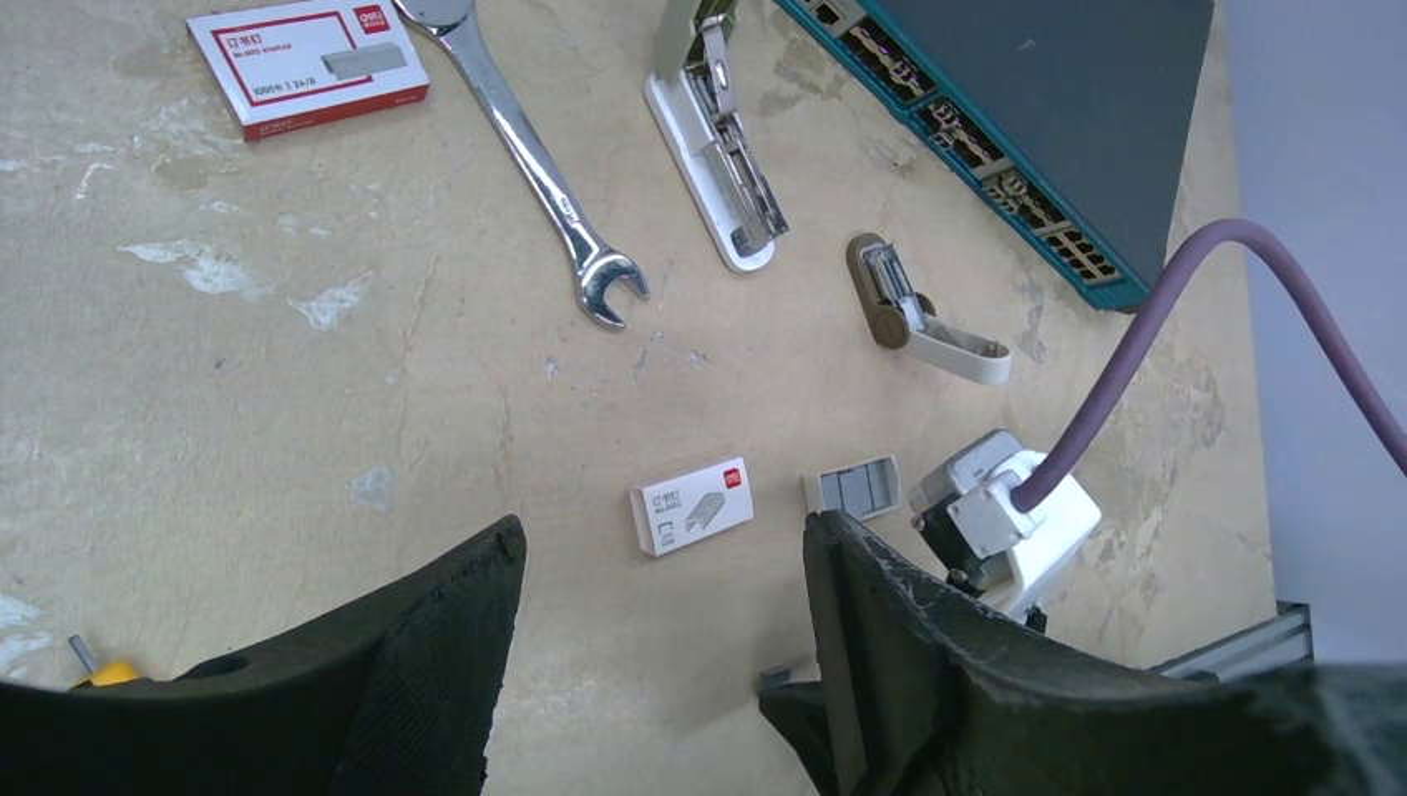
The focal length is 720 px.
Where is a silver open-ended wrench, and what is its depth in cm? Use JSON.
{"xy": [531, 158], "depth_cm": 30.4}
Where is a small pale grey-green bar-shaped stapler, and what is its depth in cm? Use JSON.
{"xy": [730, 183], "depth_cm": 33.7}
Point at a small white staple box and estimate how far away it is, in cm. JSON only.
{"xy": [691, 504], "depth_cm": 31.9}
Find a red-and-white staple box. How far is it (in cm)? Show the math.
Position in the image: (307, 67)
Edge pixels: (217, 80), (407, 35)
Apparent size = √((407 - 217)² + (80 - 35)²) = 195 px
Real size ≈ 6.7 cm
Depth = focal length × real size / apparent size = 720 × 6.7 / 195 = 24.7 cm
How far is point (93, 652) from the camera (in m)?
0.222
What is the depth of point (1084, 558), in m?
0.505
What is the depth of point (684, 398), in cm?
34.1
